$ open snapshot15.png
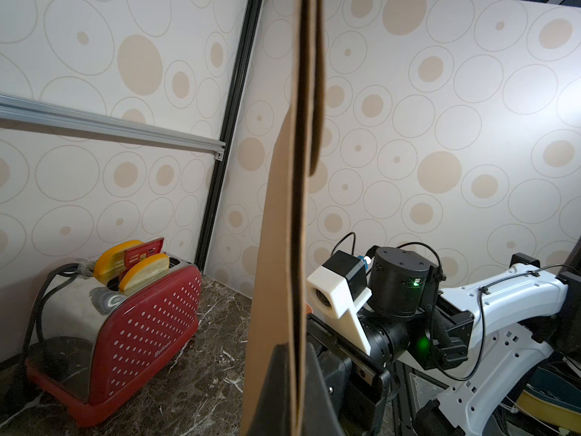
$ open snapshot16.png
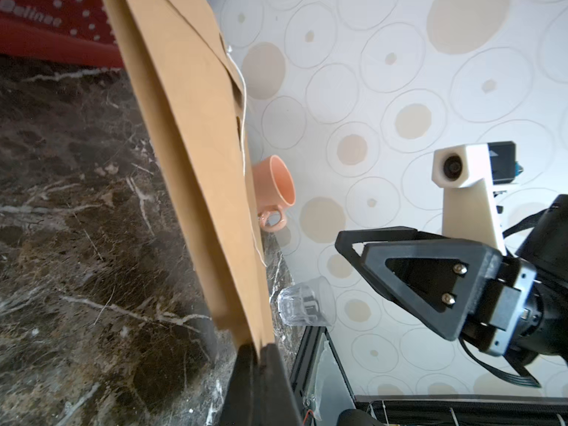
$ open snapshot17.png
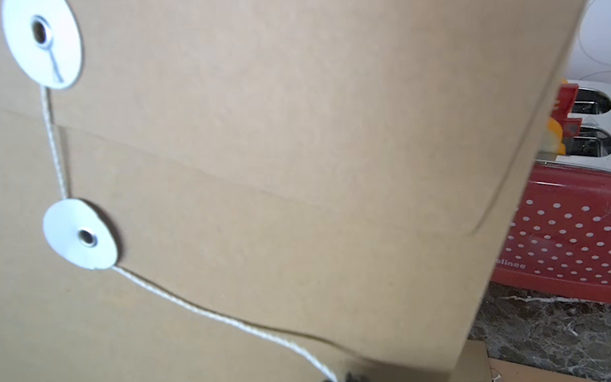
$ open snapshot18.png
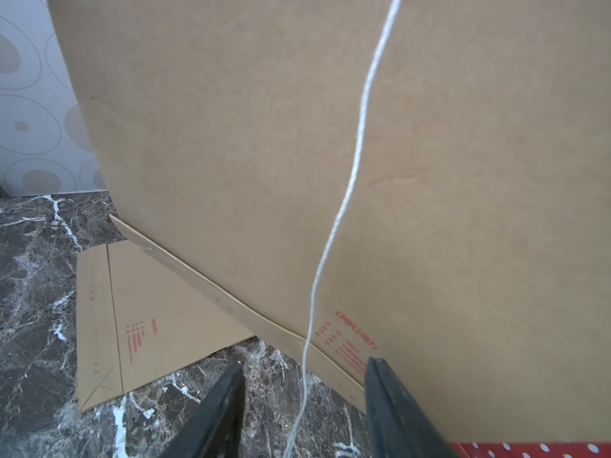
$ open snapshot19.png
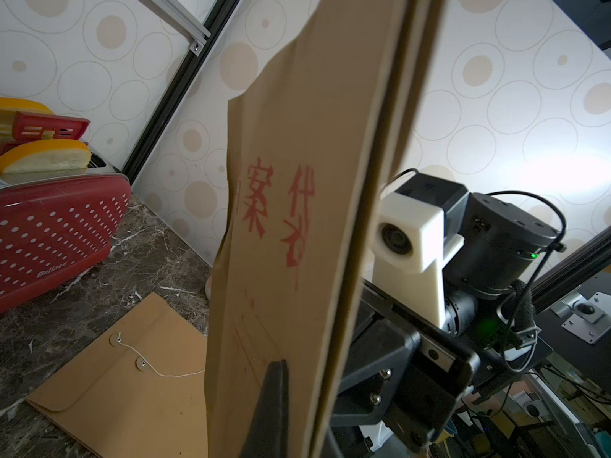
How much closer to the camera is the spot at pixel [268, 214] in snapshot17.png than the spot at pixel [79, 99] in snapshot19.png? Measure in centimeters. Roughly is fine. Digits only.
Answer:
40
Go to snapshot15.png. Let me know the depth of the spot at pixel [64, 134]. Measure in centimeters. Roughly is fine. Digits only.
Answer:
44
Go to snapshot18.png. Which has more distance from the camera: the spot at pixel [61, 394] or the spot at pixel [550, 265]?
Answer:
spot at pixel [61, 394]
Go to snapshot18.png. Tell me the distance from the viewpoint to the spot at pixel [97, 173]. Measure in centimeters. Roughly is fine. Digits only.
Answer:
57
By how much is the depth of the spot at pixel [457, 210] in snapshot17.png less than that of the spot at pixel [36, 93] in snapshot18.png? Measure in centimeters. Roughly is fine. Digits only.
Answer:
39
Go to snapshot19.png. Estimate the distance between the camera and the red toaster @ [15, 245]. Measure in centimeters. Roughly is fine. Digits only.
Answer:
27
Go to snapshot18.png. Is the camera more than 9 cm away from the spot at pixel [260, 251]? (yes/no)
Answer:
yes
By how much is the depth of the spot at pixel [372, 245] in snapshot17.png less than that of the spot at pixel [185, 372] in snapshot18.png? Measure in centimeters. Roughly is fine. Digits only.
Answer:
26
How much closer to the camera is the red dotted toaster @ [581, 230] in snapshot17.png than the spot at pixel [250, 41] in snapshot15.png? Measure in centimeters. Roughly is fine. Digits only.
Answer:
46
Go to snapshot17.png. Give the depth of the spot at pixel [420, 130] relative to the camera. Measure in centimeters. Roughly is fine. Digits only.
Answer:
6
